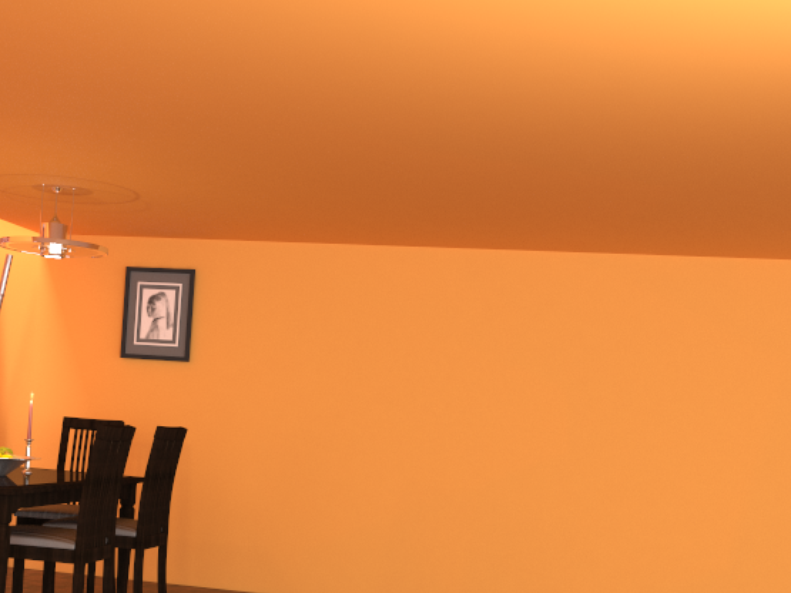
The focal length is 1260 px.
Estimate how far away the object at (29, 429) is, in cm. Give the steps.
Edge pixels: (31, 393), (27, 474)
Real size ~ 32.2 cm
Size in the image = sqrt((31 - 27)**2 + (474 - 393)**2) = 81 px
Distance = focal length * real size / size in the image = 1260 * 32.2 / 81 = 500.9 cm
